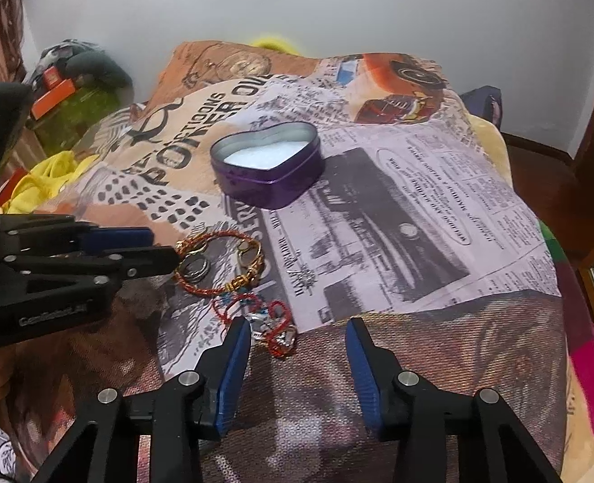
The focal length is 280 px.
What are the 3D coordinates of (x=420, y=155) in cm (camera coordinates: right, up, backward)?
(12.3, 8.7, -25.0)

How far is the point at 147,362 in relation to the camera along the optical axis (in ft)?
0.41

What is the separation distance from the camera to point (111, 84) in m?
1.23

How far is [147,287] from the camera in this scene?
0.546 feet

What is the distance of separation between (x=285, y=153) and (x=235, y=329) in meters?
0.17

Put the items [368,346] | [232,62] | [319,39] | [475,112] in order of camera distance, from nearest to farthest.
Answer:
[368,346] → [232,62] → [475,112] → [319,39]

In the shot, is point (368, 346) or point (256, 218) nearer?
point (368, 346)

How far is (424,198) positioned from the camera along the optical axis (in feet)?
0.68

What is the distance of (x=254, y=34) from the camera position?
1.12m

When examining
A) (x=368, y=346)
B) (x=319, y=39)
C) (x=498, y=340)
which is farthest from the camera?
(x=319, y=39)

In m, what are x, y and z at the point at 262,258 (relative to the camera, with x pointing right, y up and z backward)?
(-0.022, -0.011, -0.179)

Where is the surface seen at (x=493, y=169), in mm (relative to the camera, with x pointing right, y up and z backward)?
(229, 87, -258)

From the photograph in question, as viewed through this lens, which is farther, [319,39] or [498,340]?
[319,39]

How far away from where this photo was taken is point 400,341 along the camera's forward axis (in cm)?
12.6

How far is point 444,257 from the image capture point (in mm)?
160

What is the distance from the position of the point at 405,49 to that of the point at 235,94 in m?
1.21

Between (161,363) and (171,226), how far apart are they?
0.12m

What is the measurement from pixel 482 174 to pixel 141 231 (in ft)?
1.02

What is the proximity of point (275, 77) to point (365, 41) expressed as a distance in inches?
42.44

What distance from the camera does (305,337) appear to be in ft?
0.45

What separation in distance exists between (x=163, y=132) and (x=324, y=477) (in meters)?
0.40

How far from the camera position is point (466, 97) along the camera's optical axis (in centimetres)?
108.3

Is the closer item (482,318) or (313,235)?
(482,318)
